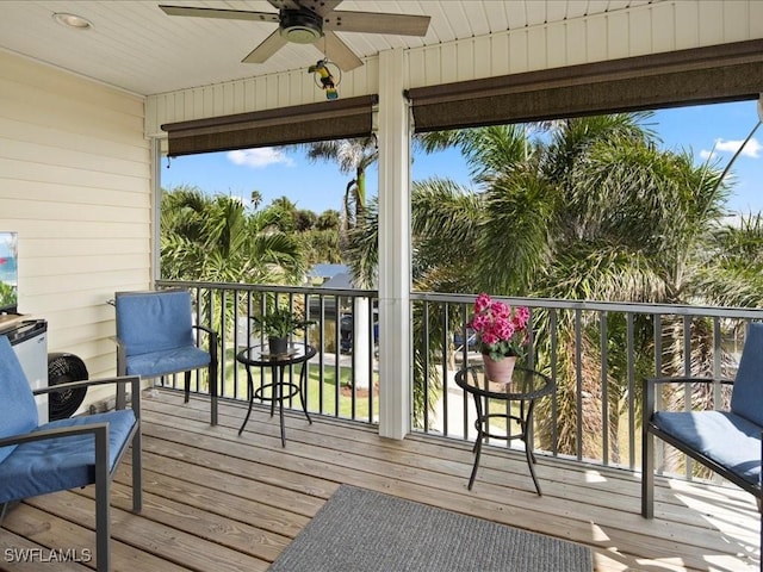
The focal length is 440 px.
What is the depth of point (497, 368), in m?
2.33
